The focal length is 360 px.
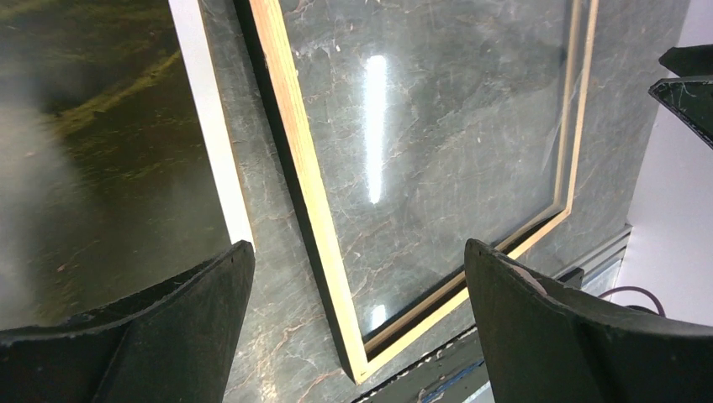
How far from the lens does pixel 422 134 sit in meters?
0.28

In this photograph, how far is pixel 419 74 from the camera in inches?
10.25

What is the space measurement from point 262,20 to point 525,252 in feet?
1.31

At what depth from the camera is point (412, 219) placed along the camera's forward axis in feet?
1.00

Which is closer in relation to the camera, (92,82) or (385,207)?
(92,82)

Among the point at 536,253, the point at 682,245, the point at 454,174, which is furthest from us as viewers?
the point at 682,245

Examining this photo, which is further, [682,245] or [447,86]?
[682,245]

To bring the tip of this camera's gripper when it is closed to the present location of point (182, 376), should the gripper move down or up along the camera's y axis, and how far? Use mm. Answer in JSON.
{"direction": "down", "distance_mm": 24}

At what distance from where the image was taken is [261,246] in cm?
22.7

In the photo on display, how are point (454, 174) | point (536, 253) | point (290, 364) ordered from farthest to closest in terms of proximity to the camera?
point (536, 253)
point (454, 174)
point (290, 364)

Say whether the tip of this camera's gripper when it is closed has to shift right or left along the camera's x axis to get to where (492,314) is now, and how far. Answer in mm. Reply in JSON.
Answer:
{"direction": "right", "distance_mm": 44}

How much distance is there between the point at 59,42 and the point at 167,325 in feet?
0.44

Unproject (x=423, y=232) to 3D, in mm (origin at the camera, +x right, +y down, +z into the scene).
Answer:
(53, 26, 318)

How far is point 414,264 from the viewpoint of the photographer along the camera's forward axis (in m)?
0.33

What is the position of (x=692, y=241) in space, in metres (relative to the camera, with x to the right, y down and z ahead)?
(0.572, 0.067, 0.624)

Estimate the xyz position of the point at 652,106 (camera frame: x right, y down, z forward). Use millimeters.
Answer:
(457, -153, 566)

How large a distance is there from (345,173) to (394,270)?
107 mm

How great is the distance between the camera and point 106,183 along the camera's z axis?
16.5 centimetres

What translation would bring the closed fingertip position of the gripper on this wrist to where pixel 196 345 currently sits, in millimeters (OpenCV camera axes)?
(-42, 19, -53)

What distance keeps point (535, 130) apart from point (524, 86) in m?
0.06

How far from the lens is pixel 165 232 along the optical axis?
0.613ft

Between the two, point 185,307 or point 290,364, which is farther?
point 290,364

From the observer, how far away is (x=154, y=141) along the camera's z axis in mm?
171

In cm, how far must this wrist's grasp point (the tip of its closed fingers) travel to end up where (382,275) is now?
16.0

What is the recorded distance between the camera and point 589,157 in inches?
18.88

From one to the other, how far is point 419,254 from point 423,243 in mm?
11

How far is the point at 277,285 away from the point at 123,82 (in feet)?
0.48
